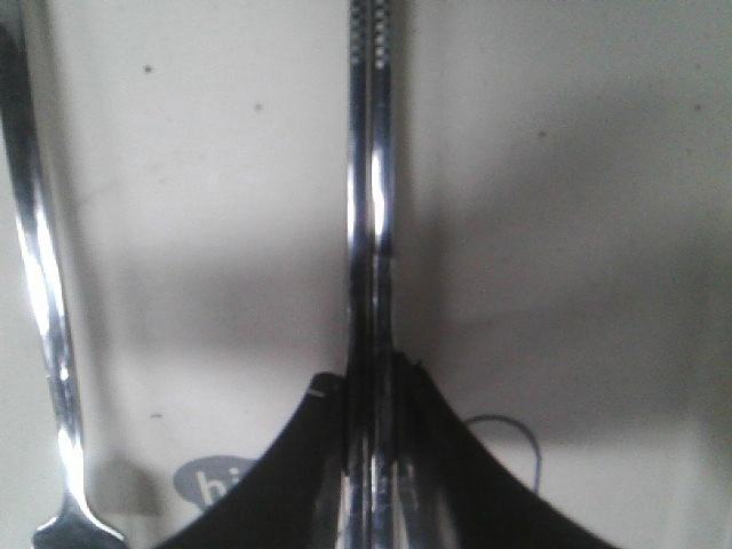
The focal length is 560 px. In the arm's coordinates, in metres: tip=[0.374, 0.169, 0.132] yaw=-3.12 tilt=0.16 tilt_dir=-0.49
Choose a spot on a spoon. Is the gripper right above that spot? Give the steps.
Spoon: at (74, 528)
Going straight down, the gripper lands at: (379, 405)
Gap right in the picture ≈ -0.071 m
Gap up in the picture ≈ -0.030 m
Picture right, in the arm's axes = (cos(yaw), sin(yaw)) = (cos(-3.12), sin(-3.12)) = (-1.000, -0.022)
Picture up, in the arm's axes = (-sin(yaw), cos(yaw)) = (0.022, -1.000)
Move = gap right · picture right + gap up · picture up = -0.071 · (-1.000, -0.022) + (-0.030) · (0.022, -1.000) = (0.070, 0.032) m
Target = tip + move = (0.374, 0.169) + (0.070, 0.032) = (0.444, 0.201) m
Distance to move = √(0.070² + 0.032²) = 0.077 m
Lined up (within 0.02 m)? 0.077 ≥ 0.02, so no
